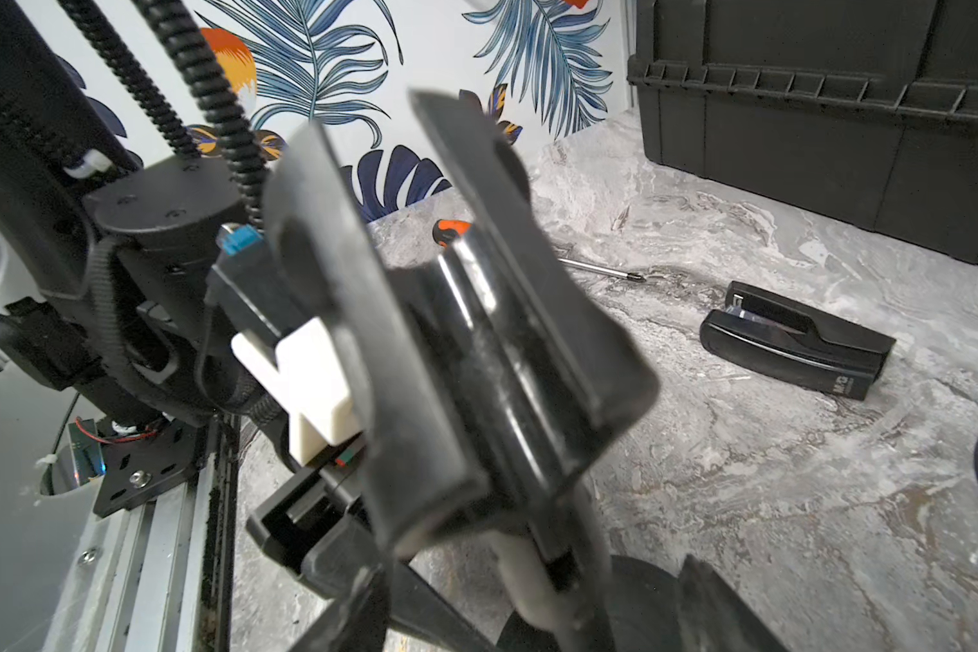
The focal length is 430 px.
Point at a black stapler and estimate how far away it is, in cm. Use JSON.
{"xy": [769, 333], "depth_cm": 27.8}
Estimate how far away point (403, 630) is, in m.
0.136
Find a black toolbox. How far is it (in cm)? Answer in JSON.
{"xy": [950, 105], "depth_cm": 28.0}
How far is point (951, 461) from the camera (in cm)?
22.8
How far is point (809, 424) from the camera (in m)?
0.261
